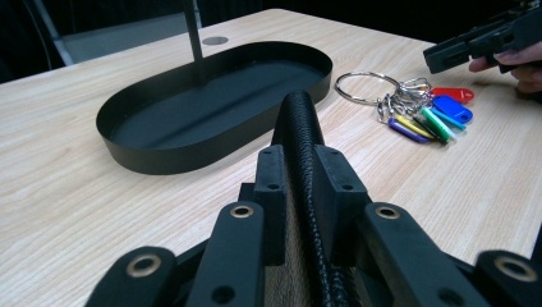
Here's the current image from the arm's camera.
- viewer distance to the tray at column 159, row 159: 0.242 metres
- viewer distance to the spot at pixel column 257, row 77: 0.398 metres
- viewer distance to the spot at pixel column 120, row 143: 0.291 metres
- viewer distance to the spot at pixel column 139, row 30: 1.499 metres
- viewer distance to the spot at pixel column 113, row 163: 0.268 metres
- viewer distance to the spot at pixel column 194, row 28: 0.335 metres
